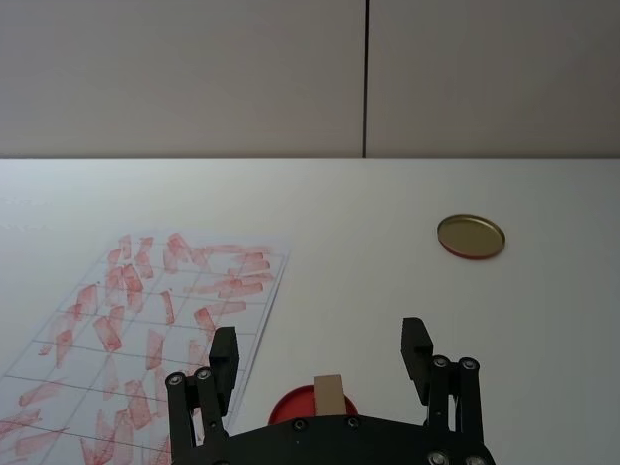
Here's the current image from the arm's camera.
Using depth, how far is pixel <272, 39> from pixel <154, 84>?
A) 16.5cm
B) 7.9cm
Answer:
A
Using depth, how far is pixel <398, 67> from pixel <412, 177>?
A) 13.0cm
B) 6.7cm
Answer:
A
Using depth, how far is pixel <291, 440> from pixel <522, 211>?
A) 20.7cm
B) 41.0cm
Answer:
B
What's the camera's distance to pixel <522, 211>?
A) 43.3cm
B) 21.2cm
Answer:
A
How far off is pixel <154, 84> from whoever took this picture?
A) 73.8cm
B) 49.5cm
Answer:
B
How far does pixel <272, 39> lie from the point of view of this shot?
A) 14.8cm
B) 77.6cm
C) 44.7cm
D) 25.7cm
Answer:
C
Camera-wise, pixel <291, 440> or pixel <398, 67>, which is closer?
A) pixel <398, 67>
B) pixel <291, 440>
Answer:
B
